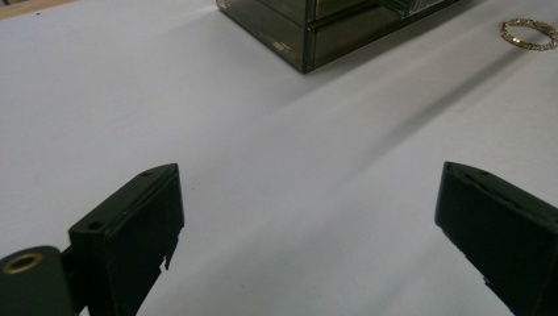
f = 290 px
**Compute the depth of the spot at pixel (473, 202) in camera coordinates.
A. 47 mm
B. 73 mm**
B

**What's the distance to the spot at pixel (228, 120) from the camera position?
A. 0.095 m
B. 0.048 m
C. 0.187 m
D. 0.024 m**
C

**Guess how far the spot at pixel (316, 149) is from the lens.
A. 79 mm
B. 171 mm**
B

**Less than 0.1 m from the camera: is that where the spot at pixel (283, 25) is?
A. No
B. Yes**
A

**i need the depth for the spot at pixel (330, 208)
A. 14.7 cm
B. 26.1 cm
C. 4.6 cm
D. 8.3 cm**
A

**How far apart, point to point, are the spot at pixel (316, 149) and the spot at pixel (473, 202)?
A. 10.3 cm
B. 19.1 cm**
A

